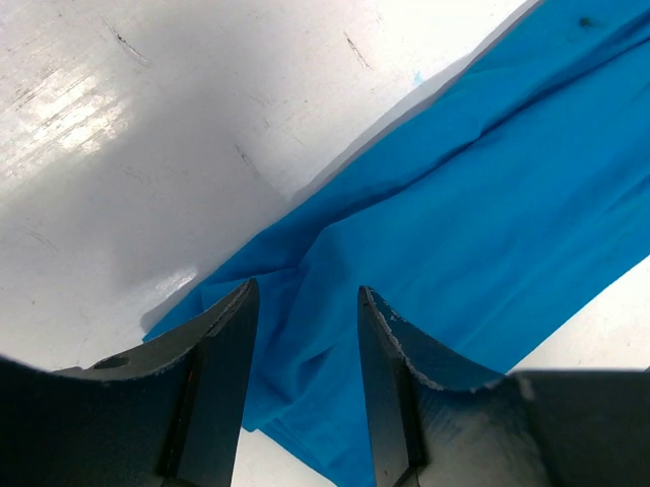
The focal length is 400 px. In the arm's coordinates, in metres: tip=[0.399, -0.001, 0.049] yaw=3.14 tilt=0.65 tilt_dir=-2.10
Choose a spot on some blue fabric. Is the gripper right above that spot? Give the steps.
Blue fabric: at (489, 217)
Spot straight below the gripper: (286, 265)
Offset right in the image ≈ 0.107 m
Offset up in the image ≈ 0.014 m
Image right, in the arm's axes = (cos(yaw), sin(yaw)) = (cos(3.14), sin(3.14)) = (-1.000, 0.002)
Image up, in the arm's axes = (-sin(yaw), cos(yaw)) = (-0.002, -1.000)
Move = offset right * image right + offset up * image up = 0.107 * (-1.000, 0.002) + 0.014 * (-0.002, -1.000) = (-0.107, -0.014) m
Target = tip + move = (0.399, -0.001) + (-0.107, -0.014) = (0.292, -0.015) m
Distance to move = sqrt((-0.107)^2 + (-0.014)^2) = 0.108 m
Lined up (within 0.02 m)? 0.108 >= 0.02, so no
